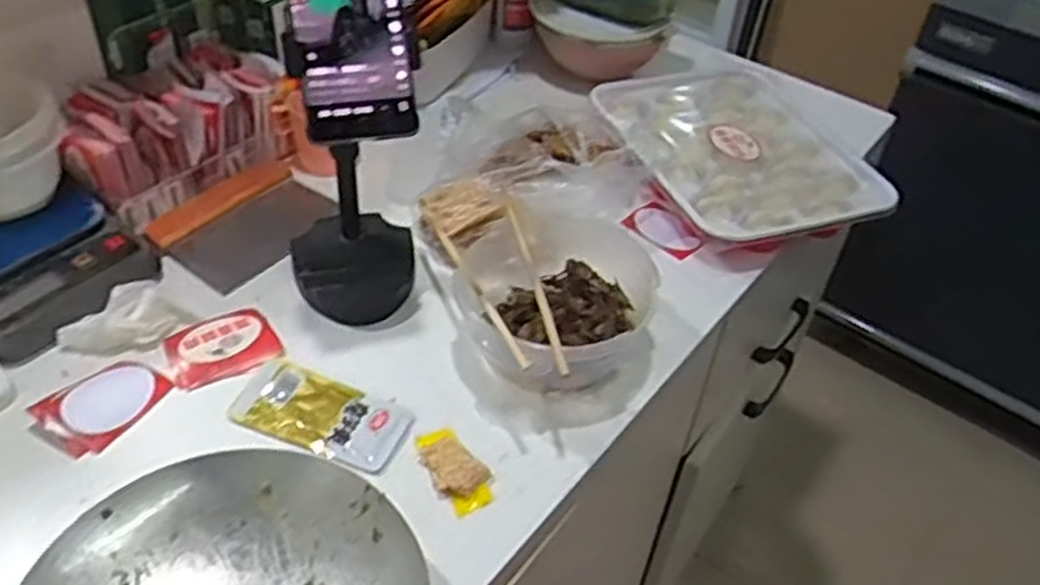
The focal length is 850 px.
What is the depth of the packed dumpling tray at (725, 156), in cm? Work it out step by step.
Edges: (589, 96), (899, 200)
Real size ≈ 34.4 cm
Size in the image = √((899 − 589)² + (200 − 96)²) = 327 px
Depth = focal length × real size ÷ size in the image = 850 × 34.4 ÷ 327 = 89.4 cm
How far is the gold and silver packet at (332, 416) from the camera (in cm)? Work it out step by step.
Edges: (245, 385), (397, 446)
Real size ≈ 12.0 cm
Size in the image = √((397 − 245)² + (446 − 385)²) = 164 px
Depth = focal length × real size ÷ size in the image = 850 × 12.0 ÷ 164 = 62.2 cm
